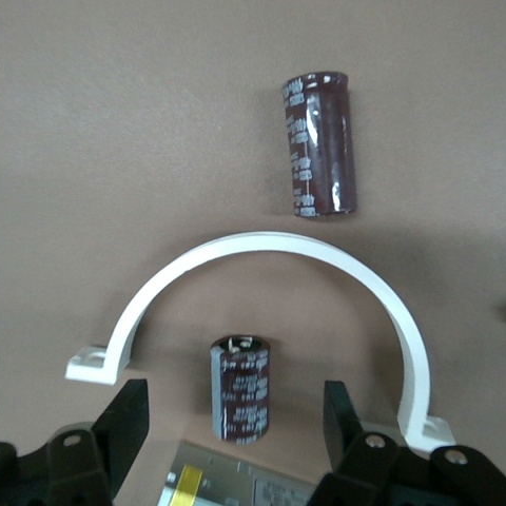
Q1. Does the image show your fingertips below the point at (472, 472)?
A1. No

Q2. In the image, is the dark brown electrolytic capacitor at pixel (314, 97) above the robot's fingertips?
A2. Yes

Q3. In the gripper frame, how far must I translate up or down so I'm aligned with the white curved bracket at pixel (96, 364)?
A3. Up: 0.005 meters

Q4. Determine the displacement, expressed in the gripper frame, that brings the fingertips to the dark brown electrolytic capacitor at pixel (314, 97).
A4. Right: 0.034 meters, up: 0.130 meters, forward: 0.023 meters

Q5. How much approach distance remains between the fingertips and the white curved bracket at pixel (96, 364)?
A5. 0.040 meters

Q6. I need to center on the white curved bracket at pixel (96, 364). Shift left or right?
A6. Left

